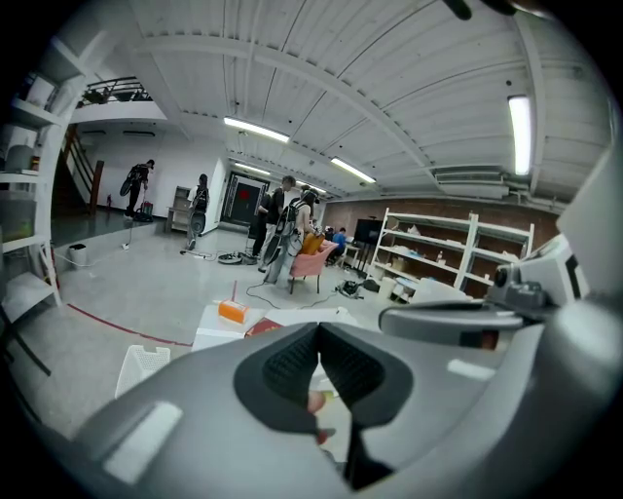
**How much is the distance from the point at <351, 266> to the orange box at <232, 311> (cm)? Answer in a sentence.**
The vector from the point at <351, 266> to the orange box at <232, 311> has a length of 447.9 cm.

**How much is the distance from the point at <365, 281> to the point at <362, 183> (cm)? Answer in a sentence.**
The vector from the point at <365, 281> to the point at <362, 183> has a length of 252.6 cm.

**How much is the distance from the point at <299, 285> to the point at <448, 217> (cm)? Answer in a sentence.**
The vector from the point at <299, 285> to the point at <448, 217> has a length of 343.7 cm.

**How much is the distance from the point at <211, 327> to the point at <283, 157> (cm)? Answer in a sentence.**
The vector from the point at <211, 327> to the point at <283, 157> has a length of 462.6 cm.

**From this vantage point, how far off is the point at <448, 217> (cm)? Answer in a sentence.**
The range from the camera to the point at <448, 217> is 253.8 cm.

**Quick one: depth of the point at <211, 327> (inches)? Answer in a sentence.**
The point at <211, 327> lies at roughly 22.5 in from the camera.

